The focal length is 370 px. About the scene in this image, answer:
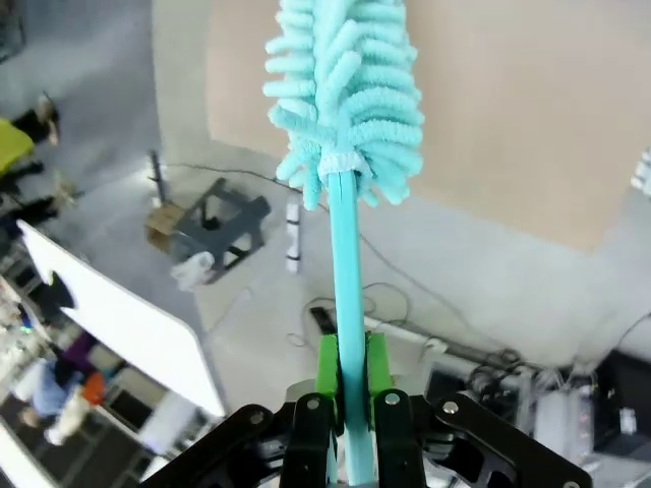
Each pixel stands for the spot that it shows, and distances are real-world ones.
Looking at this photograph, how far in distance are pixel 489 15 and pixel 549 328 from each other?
1.598 metres

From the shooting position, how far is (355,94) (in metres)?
0.119

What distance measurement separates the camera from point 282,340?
2.418m

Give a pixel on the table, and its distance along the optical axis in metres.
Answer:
[509, 102], 0.361 metres

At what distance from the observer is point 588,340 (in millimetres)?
1441

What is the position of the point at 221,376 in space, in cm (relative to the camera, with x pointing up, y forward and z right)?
(-120.2, 327.7, -103.2)

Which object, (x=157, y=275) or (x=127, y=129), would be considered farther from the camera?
(x=157, y=275)

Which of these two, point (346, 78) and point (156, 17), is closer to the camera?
point (346, 78)

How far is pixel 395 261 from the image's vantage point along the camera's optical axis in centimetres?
166.8

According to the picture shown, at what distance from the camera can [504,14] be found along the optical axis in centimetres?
30.6

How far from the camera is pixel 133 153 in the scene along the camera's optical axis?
77.57 inches

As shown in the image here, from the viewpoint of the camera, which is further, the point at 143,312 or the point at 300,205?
the point at 300,205

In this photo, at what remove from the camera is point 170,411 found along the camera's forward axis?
414.0 centimetres

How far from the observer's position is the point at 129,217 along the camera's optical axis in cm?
239.4

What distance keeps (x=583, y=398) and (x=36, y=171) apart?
4.674 meters

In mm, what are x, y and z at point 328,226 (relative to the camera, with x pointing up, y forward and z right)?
(112, 1720, -8)

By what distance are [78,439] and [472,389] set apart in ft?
23.221

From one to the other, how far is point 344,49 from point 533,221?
40.6cm

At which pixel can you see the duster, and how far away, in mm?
[346, 92], 121 mm
